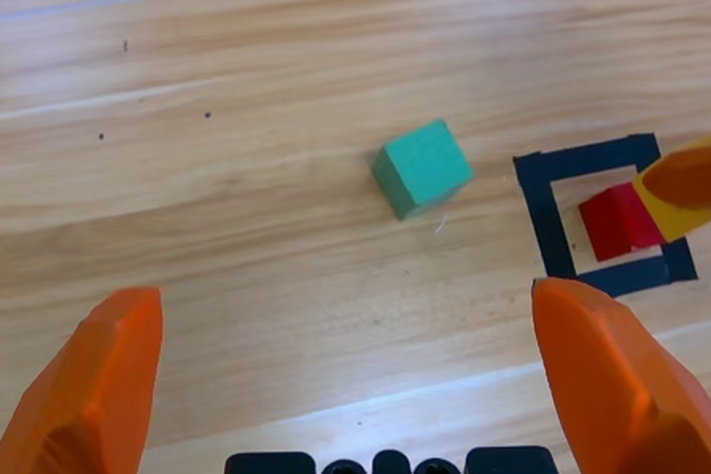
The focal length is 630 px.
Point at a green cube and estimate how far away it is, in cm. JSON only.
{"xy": [423, 167], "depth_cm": 36.0}
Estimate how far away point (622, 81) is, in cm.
42.6
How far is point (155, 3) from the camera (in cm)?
40.7
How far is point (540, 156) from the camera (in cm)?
41.1
